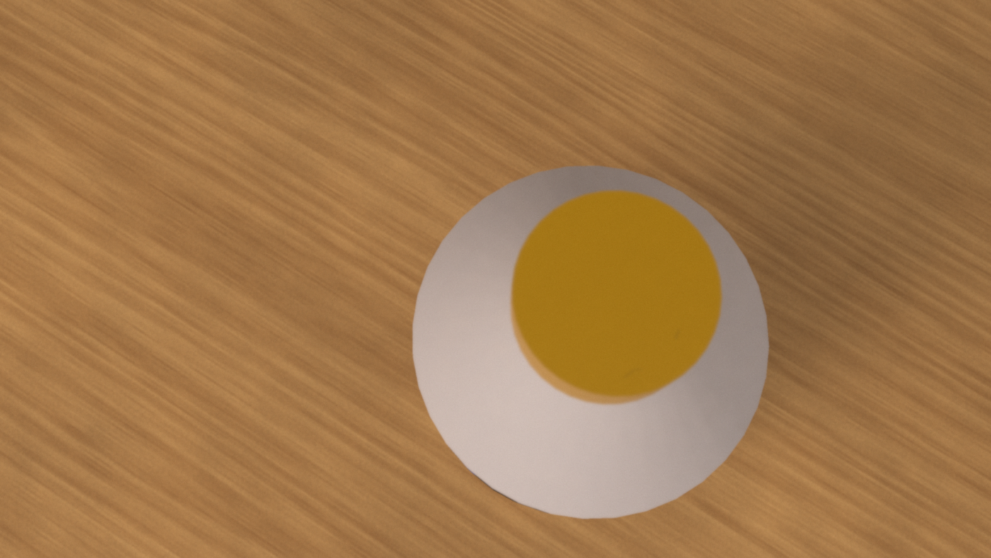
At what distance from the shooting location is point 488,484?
7.22 inches

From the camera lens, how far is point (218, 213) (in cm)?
29.4

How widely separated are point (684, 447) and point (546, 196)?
49mm

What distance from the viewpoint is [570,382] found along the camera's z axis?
145 mm

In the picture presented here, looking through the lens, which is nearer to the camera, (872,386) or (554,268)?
(554,268)

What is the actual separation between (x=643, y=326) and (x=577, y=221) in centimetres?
1.8

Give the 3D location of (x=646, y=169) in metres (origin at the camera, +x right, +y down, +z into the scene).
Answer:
(0.043, -0.031, 0.296)

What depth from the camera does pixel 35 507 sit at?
0.277 m

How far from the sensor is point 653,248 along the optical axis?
0.149 meters

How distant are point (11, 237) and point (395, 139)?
0.112m

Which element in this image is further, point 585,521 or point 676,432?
point 585,521

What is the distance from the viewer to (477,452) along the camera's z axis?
0.181 metres

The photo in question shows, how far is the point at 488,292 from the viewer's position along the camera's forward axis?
6.75 inches

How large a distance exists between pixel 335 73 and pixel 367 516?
12.7cm

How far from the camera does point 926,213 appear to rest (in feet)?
0.964

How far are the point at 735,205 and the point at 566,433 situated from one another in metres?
0.146

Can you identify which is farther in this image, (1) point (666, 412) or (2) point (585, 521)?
(2) point (585, 521)

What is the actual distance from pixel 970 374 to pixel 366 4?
0.661 feet

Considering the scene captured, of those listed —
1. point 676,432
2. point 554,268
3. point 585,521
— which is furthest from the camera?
point 585,521

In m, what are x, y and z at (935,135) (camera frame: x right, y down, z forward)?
(0.127, -0.041, 0.298)

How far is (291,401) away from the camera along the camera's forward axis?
0.283 m

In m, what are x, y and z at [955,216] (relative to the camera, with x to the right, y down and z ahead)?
(0.131, -0.018, 0.294)

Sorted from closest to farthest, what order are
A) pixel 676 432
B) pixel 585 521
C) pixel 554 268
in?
pixel 554 268, pixel 676 432, pixel 585 521
